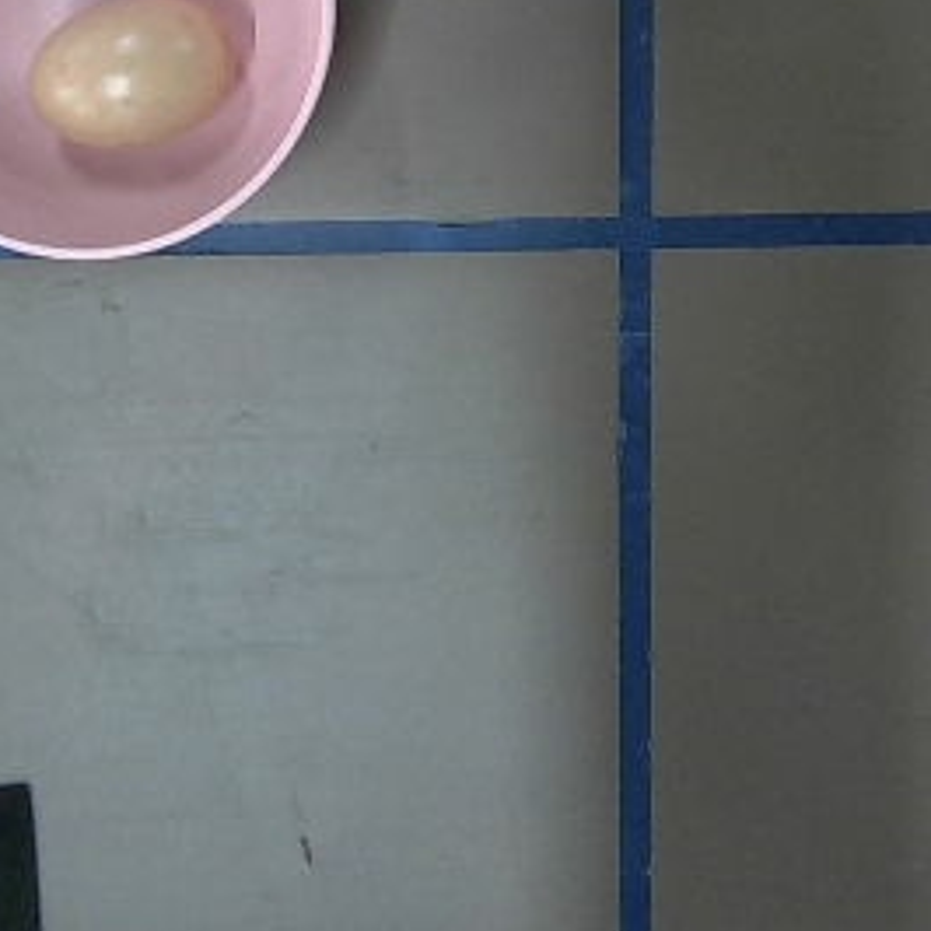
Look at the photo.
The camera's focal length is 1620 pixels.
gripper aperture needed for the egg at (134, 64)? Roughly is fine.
approximately 6 cm
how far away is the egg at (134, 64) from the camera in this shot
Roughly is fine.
approximately 45 cm
